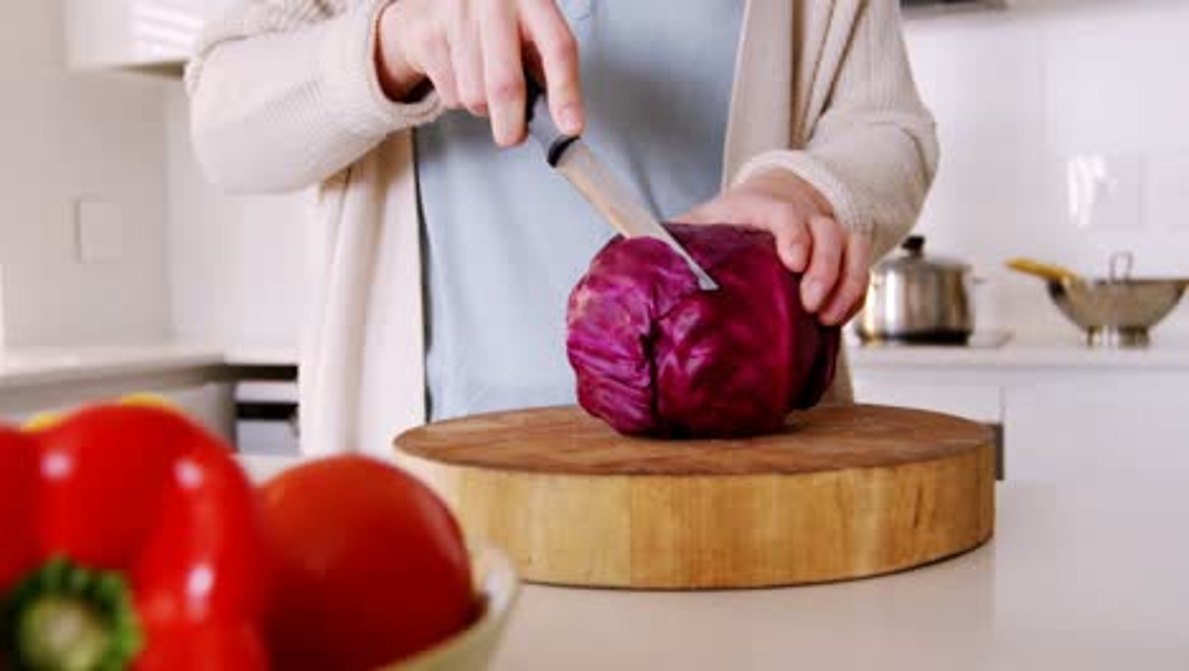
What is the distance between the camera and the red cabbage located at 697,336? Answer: That's 134.6 cm.
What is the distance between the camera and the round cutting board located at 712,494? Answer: That's 116.7 cm.
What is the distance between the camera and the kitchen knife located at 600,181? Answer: That's 136.0 cm.
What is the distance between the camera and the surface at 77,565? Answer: That's 77.3 cm.
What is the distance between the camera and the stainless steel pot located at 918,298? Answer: That's 279.6 cm.
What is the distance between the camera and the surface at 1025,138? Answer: That's 313.6 cm.
